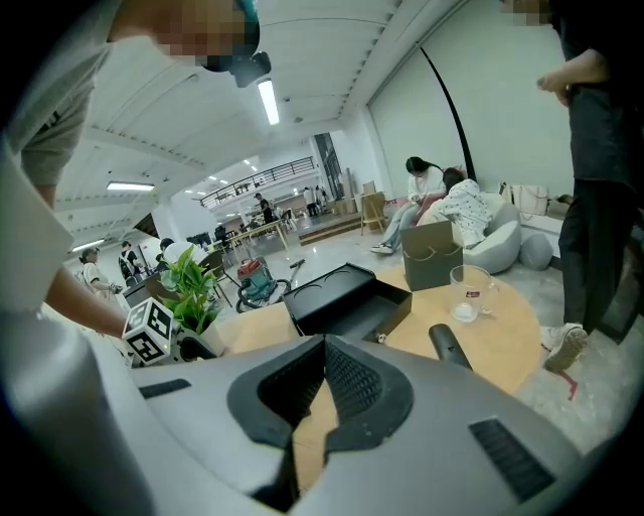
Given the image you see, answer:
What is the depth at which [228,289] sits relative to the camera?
222.7 cm

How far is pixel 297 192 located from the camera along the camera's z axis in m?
4.698

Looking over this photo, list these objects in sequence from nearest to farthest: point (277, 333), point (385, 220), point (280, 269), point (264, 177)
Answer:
point (277, 333) < point (280, 269) < point (385, 220) < point (264, 177)

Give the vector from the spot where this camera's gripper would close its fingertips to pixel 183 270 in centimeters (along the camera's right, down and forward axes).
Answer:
(-32.4, -2.9, 17.6)

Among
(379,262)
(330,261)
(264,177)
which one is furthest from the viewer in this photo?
(264,177)

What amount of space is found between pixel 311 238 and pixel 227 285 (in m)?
2.046

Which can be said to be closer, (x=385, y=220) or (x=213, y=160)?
(x=385, y=220)

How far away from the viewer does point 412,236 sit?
0.397 metres

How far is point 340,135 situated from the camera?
11.449 ft

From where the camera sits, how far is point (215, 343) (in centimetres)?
34.6

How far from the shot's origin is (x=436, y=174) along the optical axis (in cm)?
122.8

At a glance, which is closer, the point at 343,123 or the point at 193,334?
the point at 193,334

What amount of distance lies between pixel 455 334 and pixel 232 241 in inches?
152.76

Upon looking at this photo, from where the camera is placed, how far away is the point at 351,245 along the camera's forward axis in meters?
2.449

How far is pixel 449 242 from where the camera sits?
1.209ft

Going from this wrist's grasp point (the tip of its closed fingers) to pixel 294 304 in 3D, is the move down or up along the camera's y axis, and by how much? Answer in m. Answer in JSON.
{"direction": "down", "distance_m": 0.063}

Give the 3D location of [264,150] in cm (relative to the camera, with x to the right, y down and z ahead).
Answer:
(-150.5, -274.5, 318.4)

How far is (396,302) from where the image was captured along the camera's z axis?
1.177ft

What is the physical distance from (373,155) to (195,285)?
3.432m

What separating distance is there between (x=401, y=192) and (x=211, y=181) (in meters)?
5.412

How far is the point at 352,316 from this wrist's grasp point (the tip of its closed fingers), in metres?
0.294

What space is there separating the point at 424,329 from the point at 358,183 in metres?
4.152

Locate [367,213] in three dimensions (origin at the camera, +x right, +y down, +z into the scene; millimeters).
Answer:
(793, -862, 2654)

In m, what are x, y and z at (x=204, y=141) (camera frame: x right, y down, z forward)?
(-2.398, -2.384, 2.112)

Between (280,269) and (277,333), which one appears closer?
(277,333)

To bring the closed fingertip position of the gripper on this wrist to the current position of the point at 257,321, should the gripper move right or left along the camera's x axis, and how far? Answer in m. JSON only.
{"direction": "left", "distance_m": 0.221}

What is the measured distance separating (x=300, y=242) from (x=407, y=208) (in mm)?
2534
